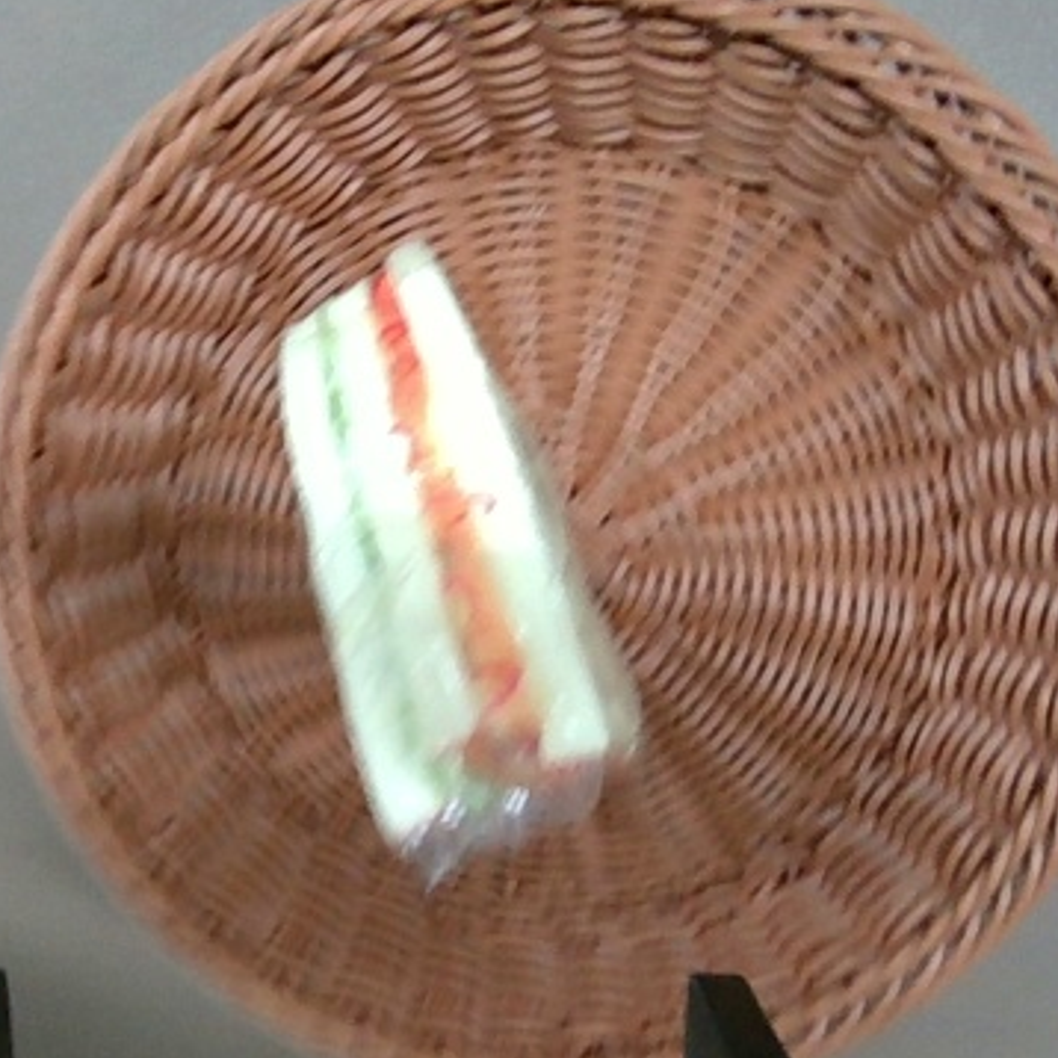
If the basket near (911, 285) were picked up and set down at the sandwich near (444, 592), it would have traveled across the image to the left.
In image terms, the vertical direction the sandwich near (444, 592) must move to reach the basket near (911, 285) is up.
